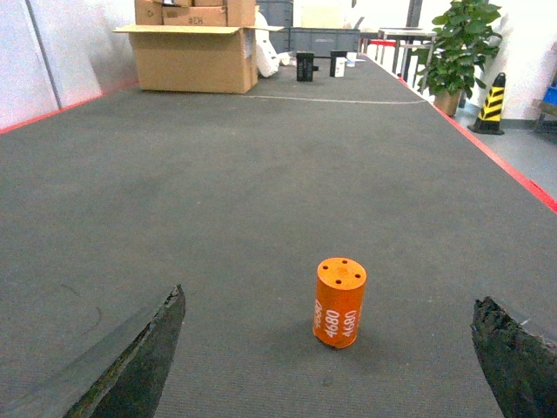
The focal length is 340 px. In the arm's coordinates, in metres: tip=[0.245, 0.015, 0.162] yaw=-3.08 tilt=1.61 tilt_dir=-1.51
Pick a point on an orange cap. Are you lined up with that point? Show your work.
Orange cap: at (338, 301)
Spot straight below the gripper: below the image
Error right in the image ≈ 0.038 m
Error up in the image ≈ 0.157 m
Image right, in the arm's axes = (cos(yaw), sin(yaw)) = (cos(-3.08), sin(-3.08)) = (-0.998, -0.062)
Image up, in the arm's axes = (-sin(yaw), cos(yaw)) = (0.062, -0.998)
Move = error right * image right + error up * image up = 0.038 * (-0.998, -0.062) + 0.157 * (0.062, -0.998) = (-0.028, -0.159) m
Goal = tip + move = (0.245, 0.015) + (-0.028, -0.159) = (0.217, -0.144) m
Distance to move = sqrt((-0.028)^2 + (-0.159)^2) = 0.161 m
Lined up (within 0.02 m)? 0.161 >= 0.02, so no
